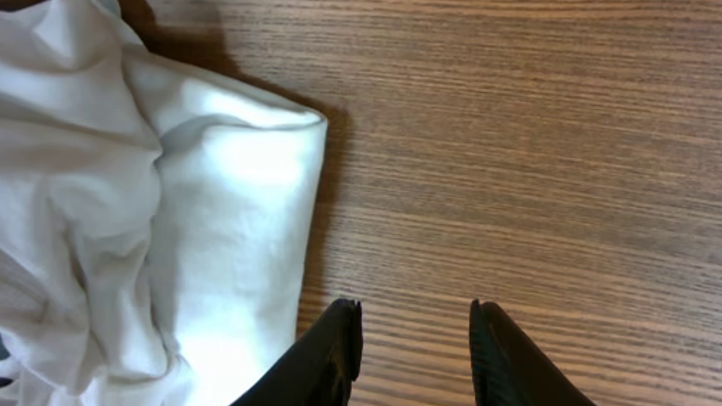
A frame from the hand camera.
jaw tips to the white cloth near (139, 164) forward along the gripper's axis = 3.6 inches
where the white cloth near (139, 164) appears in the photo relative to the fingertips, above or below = above
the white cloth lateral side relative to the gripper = left
